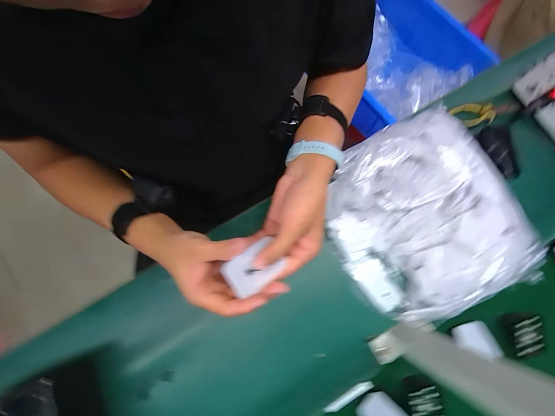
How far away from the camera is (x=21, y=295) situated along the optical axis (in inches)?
41.35

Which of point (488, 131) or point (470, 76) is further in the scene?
point (470, 76)

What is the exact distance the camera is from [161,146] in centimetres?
39.5

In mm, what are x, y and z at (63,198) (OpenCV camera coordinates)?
(-302, -13, 356)

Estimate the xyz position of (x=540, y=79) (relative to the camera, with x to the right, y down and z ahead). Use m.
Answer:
(0.522, -0.256, 0.498)

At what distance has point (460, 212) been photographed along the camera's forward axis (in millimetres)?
407

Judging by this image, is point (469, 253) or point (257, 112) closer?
point (469, 253)

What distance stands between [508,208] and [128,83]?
0.632 metres

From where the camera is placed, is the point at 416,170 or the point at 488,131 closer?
the point at 416,170

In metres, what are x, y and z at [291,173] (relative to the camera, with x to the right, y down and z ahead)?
(0.018, -0.043, 0.312)

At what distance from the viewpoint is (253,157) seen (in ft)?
1.546

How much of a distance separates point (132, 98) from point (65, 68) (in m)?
0.078

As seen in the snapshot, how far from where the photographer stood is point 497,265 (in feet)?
1.243

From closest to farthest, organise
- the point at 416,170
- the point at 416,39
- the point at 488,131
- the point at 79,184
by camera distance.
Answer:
1. the point at 79,184
2. the point at 416,170
3. the point at 488,131
4. the point at 416,39

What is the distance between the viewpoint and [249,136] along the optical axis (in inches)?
18.38

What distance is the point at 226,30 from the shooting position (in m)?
0.420

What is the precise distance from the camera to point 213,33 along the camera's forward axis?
16.42 inches

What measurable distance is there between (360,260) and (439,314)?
0.454ft

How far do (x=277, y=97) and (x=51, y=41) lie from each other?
0.309 m

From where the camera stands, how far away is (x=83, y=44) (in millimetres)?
326

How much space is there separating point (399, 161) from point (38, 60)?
515 millimetres

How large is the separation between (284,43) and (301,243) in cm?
34.6

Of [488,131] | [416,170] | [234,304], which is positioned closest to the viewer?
[234,304]
